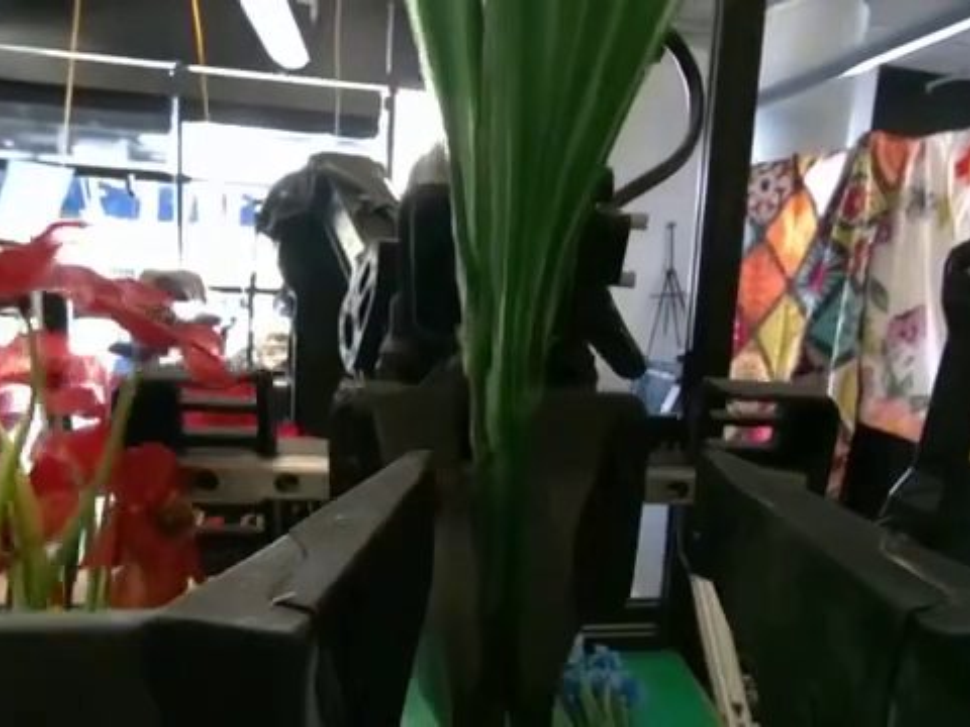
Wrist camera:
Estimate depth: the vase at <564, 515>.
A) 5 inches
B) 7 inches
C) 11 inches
A)
